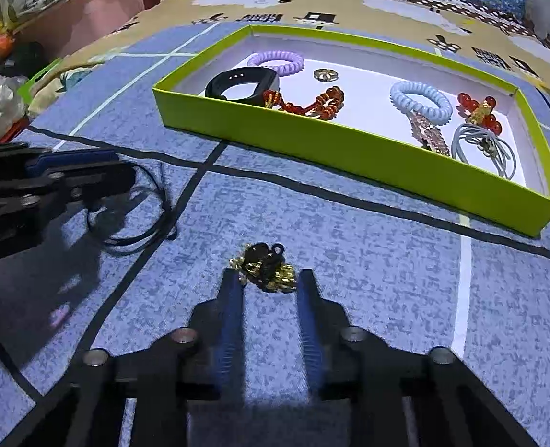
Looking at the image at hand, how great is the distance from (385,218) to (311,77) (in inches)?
6.10

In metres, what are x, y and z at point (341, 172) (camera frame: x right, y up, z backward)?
(0.038, 0.029, -0.165)

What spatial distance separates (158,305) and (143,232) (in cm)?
4.4

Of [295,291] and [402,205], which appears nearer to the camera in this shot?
[295,291]

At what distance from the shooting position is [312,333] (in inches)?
3.38

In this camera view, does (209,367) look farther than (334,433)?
No

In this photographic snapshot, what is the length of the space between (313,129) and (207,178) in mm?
67

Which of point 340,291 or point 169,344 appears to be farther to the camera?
point 340,291

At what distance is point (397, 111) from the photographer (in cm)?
20.1

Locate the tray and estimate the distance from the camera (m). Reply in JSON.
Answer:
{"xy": [364, 151], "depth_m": 0.147}

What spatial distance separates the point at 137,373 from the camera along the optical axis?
2.52 inches

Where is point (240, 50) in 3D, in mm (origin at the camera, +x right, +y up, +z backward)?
(-33, 173, -259)

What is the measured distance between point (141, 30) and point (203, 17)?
0.167 meters

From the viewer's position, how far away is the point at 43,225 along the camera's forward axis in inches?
3.58

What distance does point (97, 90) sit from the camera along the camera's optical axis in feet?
0.859

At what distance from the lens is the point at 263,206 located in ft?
0.505

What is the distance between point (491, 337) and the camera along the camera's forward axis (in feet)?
0.339

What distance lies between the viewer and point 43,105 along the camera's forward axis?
565 millimetres
